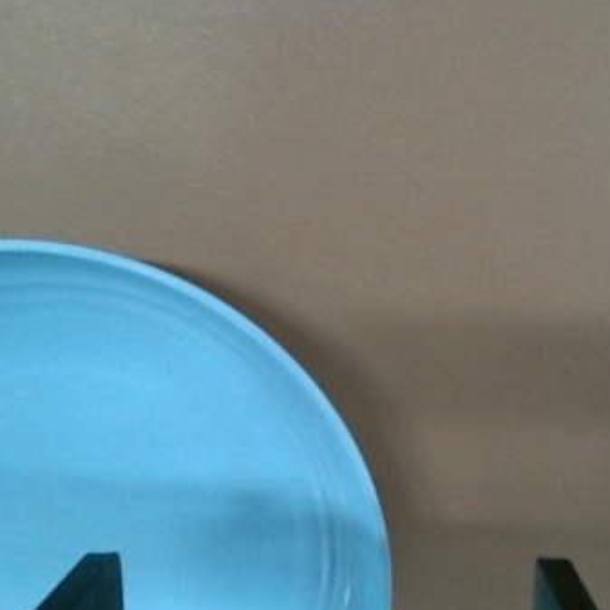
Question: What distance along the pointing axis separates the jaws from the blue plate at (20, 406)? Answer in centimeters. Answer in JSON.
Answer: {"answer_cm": 5}

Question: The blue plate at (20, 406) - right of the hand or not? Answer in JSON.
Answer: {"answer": false}

